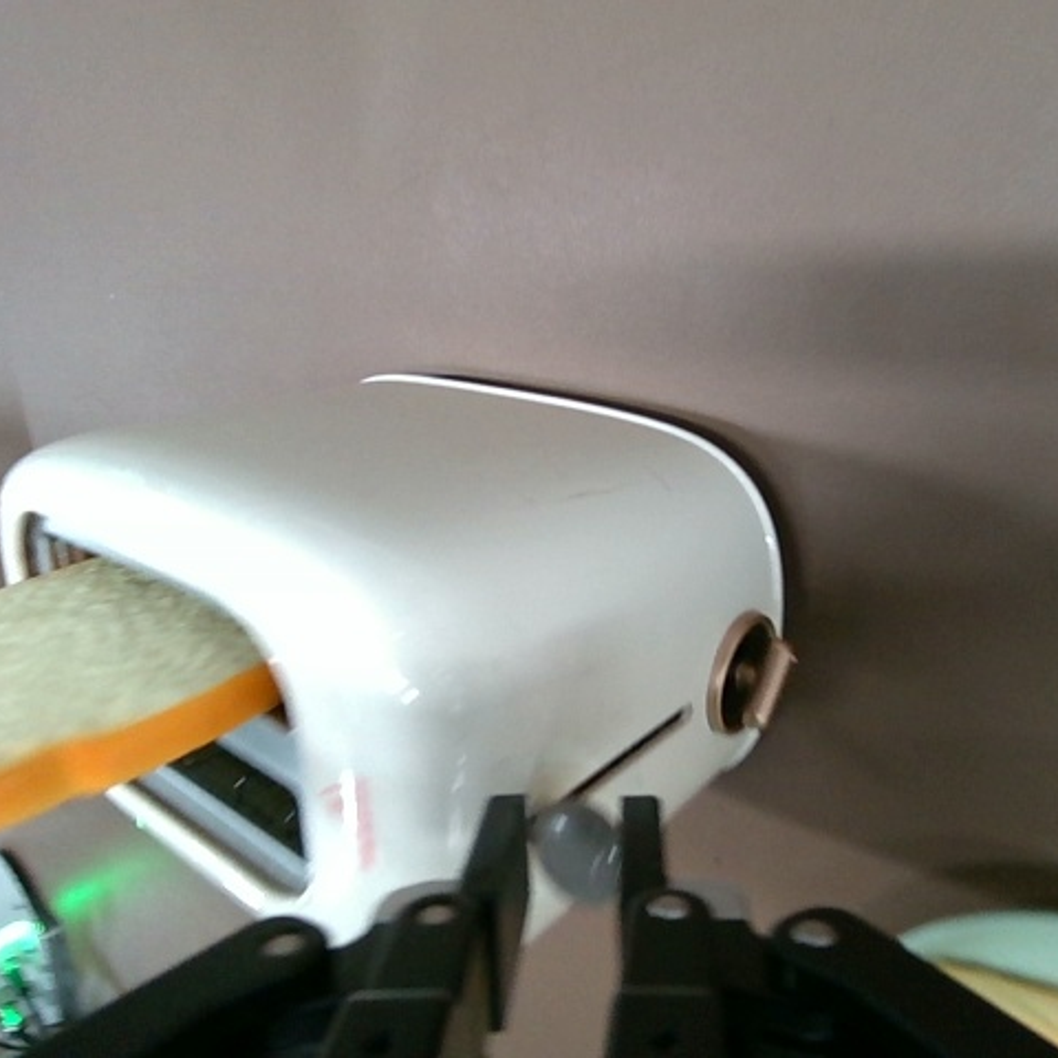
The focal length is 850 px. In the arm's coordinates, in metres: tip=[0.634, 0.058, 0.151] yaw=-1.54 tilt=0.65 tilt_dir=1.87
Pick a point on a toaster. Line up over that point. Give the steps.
Toaster: pixel (501, 589)
Where the gripper would land: (884, 580)
Gap right in the image ≈ -0.043 m
Gap up in the image ≈ 0.028 m
Image right, in the arm's axes = (cos(yaw), sin(yaw)) = (cos(-1.54), sin(-1.54)) = (0.031, -1.000)
Image up, in the arm's axes = (-sin(yaw), cos(yaw)) = (1.000, 0.031)
Move = gap right × image right + gap up × image up = -0.043 × (0.031, -1.000) + 0.028 × (1.000, 0.031) = (0.027, 0.044) m
New position = tip + move = (0.634, 0.058) + (0.027, 0.044) = (0.661, 0.102) m
Length of the move = √(0.027² + 0.044²) = 0.052 m
Already lined up (within 0.02 m)? 0.052 ≥ 0.02, so no
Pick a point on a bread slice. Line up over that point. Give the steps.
Bread slice: pixel (71, 682)
Where the gripper would land: (884, 580)
Gap right in the image ≈ -0.134 m
Gap up in the image ≈ 0.004 m
Image right, in the arm's axes = (cos(yaw), sin(yaw)) = (cos(-1.54), sin(-1.54)) = (0.031, -1.000)
Image up, in the arm's axes = (-sin(yaw), cos(yaw)) = (1.000, 0.031)
Move = gap right × image right + gap up × image up = -0.134 × (0.031, -1.000) + 0.004 × (1.000, 0.031) = (0.000, 0.134) m
New position = tip + move = (0.634, 0.058) + (0.000, 0.134) = (0.634, 0.192) m
Length of the move = √(0.000² + 0.134²) = 0.134 m
Already lined up (within 0.02 m)? 0.134 ≥ 0.02, so no
